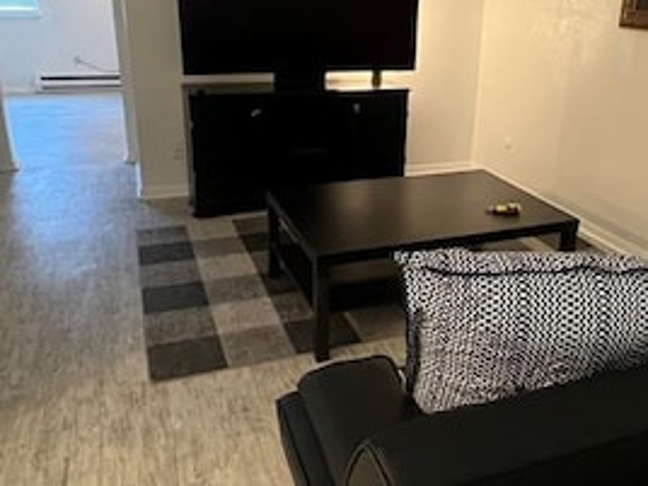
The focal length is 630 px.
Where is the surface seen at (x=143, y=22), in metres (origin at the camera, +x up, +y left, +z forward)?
(1.32, 1.05, 3.82)

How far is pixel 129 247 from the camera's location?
3474mm

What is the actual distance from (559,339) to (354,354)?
1554 mm

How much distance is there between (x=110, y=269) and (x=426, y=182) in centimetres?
160

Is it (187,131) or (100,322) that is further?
(187,131)

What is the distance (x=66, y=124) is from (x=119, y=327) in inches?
161

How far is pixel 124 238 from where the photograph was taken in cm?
361

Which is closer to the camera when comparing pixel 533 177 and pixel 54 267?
pixel 54 267

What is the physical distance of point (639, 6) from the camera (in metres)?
2.94

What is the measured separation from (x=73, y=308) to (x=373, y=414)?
6.45ft

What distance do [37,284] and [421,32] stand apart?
9.42 ft

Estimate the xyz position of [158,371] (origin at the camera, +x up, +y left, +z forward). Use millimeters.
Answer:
(-457, 586, 2404)

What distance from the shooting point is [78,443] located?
6.74 ft

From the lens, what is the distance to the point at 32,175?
471 centimetres

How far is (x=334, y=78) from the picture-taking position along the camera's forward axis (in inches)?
166

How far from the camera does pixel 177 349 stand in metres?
2.53

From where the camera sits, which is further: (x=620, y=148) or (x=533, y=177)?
(x=533, y=177)

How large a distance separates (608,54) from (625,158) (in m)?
0.57

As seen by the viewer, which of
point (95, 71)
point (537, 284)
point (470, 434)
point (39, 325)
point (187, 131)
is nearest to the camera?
point (470, 434)

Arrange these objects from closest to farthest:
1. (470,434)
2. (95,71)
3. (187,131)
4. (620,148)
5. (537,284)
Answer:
(470,434) → (537,284) → (620,148) → (187,131) → (95,71)

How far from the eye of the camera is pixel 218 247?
137 inches

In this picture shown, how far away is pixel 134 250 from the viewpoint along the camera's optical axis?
3446 millimetres

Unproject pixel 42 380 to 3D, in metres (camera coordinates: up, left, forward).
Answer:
(-0.47, 0.97, 2.36)
